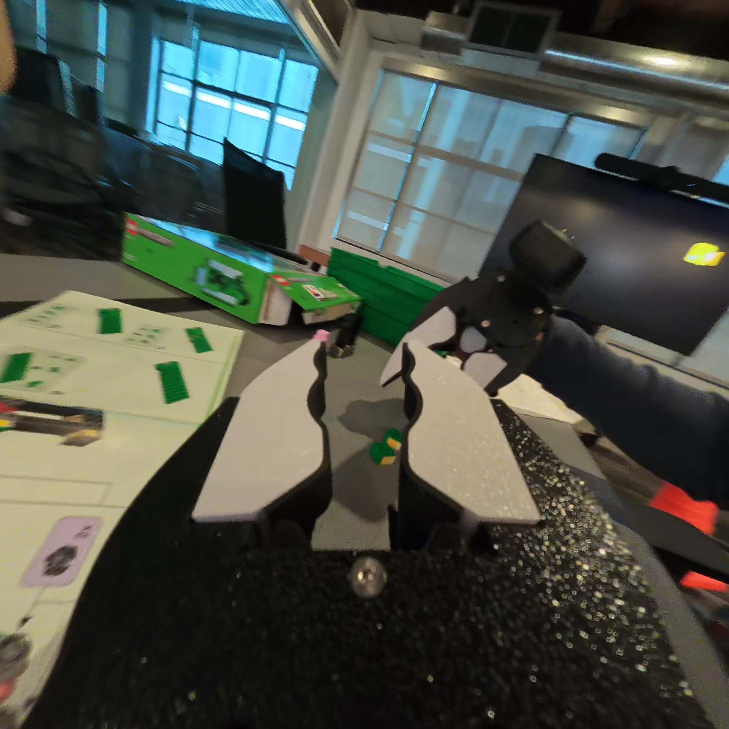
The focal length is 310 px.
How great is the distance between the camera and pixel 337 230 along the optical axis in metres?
4.418

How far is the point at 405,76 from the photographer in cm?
372.4

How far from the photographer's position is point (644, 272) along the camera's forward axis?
2261 mm

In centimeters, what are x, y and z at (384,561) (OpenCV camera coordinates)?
(0.3, 3.3, 5.2)

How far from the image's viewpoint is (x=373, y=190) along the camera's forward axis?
4152 millimetres

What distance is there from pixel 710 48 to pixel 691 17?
287 mm

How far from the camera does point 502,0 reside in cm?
272.6

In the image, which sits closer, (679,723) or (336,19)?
(679,723)

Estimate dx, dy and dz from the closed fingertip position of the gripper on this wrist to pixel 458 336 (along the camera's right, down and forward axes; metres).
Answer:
(0.089, -0.018, 0.148)

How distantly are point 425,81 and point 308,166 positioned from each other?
1.704 meters

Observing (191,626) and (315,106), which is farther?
(315,106)

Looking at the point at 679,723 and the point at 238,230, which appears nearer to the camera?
the point at 679,723

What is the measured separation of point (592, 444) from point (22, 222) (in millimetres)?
4387

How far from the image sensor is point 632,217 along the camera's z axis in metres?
2.221

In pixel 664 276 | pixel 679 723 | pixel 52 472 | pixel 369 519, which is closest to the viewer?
pixel 679 723

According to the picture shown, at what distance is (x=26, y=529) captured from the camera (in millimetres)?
125

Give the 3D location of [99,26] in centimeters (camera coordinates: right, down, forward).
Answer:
(-356.2, -454.6, 410.8)

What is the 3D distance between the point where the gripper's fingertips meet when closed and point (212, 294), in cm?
38.3

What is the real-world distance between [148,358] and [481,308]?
11.69 inches

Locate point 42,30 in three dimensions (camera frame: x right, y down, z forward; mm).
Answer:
(-3996, -4151, 3798)

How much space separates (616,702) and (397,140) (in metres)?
4.866

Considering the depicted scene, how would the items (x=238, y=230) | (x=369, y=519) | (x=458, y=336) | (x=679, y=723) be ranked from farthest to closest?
(x=238, y=230)
(x=458, y=336)
(x=369, y=519)
(x=679, y=723)

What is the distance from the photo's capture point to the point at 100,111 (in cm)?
399.8

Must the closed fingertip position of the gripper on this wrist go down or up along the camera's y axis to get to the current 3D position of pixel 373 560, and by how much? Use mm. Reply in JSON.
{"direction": "down", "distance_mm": 42}

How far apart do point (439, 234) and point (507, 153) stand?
1111 mm

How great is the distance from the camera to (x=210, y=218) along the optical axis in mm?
3183

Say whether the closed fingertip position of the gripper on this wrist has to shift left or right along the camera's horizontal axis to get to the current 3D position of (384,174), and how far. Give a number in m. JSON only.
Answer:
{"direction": "right", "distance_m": 0.269}
